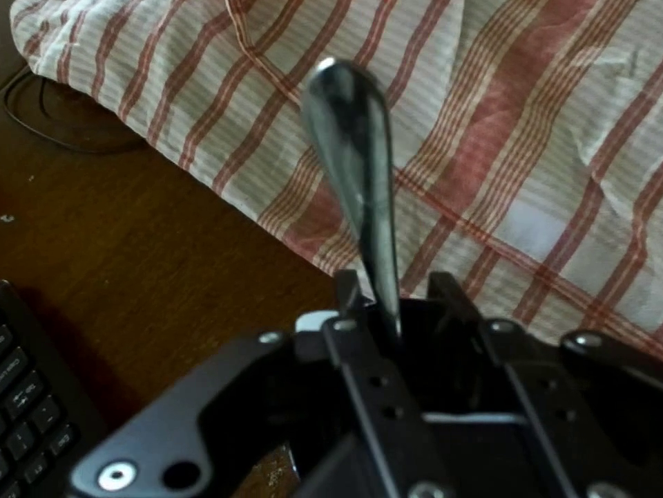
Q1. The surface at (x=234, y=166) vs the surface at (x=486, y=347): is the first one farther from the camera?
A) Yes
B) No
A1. A)

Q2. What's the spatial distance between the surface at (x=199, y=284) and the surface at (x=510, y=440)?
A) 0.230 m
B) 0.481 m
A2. A)

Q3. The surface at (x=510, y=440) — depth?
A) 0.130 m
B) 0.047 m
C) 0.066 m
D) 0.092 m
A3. D)

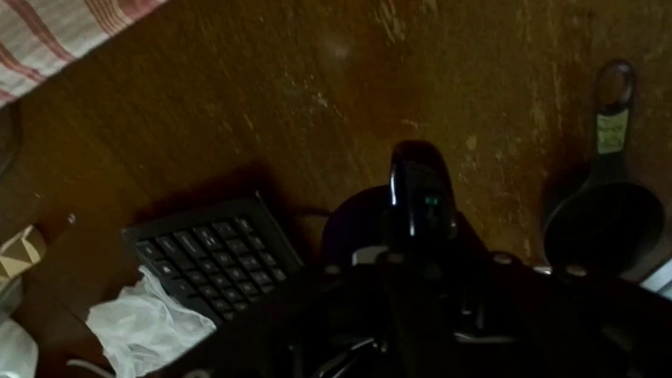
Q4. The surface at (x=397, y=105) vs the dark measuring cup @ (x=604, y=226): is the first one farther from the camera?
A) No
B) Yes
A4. A)

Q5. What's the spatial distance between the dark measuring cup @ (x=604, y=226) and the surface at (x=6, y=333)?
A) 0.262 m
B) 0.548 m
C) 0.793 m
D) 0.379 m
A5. B)

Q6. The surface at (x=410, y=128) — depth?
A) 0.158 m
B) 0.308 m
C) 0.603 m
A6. B)

